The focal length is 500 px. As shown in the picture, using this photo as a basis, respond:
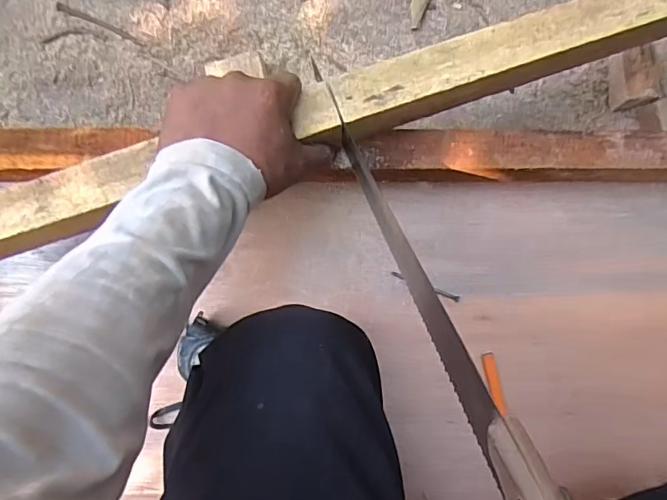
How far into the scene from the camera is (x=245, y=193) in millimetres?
345

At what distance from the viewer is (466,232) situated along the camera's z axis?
51.0 centimetres

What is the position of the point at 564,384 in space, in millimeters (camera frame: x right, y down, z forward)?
(239, 140, 498)

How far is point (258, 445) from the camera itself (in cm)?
30.1

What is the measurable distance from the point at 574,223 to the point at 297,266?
28.8 centimetres

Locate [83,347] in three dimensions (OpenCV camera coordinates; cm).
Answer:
(-11.5, 4.5, 22.7)

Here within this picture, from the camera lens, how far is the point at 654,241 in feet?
1.670

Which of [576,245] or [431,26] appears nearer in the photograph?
[576,245]

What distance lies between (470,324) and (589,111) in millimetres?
281

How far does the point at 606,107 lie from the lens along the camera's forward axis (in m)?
0.567

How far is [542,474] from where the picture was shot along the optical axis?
0.238 meters

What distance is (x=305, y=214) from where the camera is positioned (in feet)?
1.630

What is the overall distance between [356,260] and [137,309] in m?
0.277

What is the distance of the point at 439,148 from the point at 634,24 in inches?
6.94

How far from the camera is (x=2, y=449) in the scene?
18.5 cm

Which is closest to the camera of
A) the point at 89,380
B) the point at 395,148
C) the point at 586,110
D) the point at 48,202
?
the point at 89,380

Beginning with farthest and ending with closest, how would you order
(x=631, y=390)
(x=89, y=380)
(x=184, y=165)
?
1. (x=631, y=390)
2. (x=184, y=165)
3. (x=89, y=380)

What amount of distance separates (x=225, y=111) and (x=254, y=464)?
23.4 cm

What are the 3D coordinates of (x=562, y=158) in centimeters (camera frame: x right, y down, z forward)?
(20.8, -8.1, 45.6)

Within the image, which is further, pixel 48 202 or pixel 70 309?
pixel 48 202

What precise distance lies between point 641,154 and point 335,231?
289mm

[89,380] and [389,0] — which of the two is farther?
[389,0]

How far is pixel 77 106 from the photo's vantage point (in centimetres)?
55.9
